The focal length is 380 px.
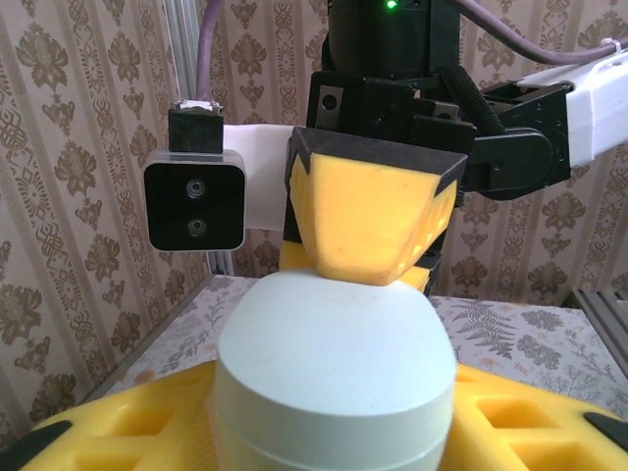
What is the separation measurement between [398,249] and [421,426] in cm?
4.2

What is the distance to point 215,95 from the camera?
734 mm

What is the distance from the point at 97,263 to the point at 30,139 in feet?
0.621

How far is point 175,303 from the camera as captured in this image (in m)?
0.751

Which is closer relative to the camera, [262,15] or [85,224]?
[85,224]

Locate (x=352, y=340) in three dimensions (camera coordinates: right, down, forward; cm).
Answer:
(0.6, 1.7, 6.1)

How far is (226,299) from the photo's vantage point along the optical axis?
73.7 cm

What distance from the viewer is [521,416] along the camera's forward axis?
0.220 ft

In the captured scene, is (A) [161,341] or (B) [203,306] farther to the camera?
(B) [203,306]

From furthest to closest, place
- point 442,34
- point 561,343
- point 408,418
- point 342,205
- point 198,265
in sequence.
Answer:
point 198,265 → point 561,343 → point 442,34 → point 342,205 → point 408,418

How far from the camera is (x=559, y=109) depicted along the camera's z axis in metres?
0.219

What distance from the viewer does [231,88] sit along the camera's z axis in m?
0.721

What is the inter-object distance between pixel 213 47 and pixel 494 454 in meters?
0.778

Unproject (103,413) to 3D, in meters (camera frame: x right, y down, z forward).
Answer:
(-0.036, 0.030, 0.064)

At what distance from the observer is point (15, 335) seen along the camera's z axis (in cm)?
44.5

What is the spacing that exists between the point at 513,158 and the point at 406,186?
148 mm

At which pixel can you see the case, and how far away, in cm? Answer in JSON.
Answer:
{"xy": [334, 363], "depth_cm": 5.6}

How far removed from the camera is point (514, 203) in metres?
0.678
